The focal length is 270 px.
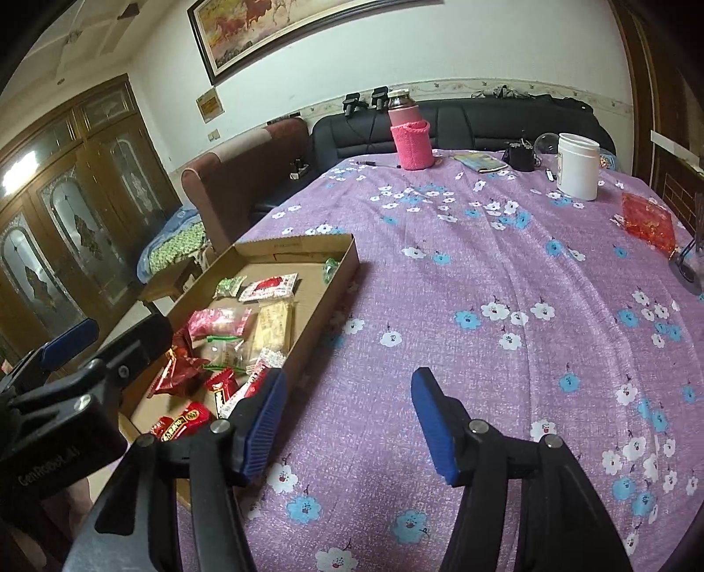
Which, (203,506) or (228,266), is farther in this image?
(228,266)

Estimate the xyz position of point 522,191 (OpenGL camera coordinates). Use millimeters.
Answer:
(303, 194, -366)

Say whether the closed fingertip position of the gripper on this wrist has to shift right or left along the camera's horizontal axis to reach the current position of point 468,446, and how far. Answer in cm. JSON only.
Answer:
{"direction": "right", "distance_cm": 3.8}

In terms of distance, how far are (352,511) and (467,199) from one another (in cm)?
43.8

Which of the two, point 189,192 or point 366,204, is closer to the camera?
point 366,204

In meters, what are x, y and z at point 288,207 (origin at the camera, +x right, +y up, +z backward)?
(-0.117, 0.194, -0.516)

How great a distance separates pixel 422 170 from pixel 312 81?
1.595 meters

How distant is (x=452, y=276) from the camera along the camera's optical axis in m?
0.272

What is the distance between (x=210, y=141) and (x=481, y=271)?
284.9 cm

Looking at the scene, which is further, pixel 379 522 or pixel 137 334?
pixel 379 522

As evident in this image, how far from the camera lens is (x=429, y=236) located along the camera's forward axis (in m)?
0.333

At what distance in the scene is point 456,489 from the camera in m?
0.132

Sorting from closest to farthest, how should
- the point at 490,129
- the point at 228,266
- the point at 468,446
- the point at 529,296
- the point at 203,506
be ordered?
the point at 203,506 → the point at 468,446 → the point at 529,296 → the point at 228,266 → the point at 490,129

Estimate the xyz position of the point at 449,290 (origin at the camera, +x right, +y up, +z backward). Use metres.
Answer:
(0.103, 0.014, -0.258)

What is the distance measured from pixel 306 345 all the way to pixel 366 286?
0.336ft

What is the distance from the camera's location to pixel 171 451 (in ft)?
0.213

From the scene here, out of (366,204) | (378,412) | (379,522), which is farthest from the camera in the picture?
(366,204)

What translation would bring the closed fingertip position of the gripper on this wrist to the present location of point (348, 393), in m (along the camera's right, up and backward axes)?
(0.000, -0.034, -0.078)

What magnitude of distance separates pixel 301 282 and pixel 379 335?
0.436 ft

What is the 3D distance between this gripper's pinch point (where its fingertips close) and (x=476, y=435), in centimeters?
7.0

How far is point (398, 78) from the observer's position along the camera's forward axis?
122.9 cm

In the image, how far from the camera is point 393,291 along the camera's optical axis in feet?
0.911

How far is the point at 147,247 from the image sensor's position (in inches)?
80.58

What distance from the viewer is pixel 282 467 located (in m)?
0.171

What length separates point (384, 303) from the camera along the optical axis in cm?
26.9

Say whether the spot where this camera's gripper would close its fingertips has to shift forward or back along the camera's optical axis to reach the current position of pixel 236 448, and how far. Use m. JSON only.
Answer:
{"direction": "back", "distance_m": 0.059}

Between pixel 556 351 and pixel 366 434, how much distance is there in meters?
0.169
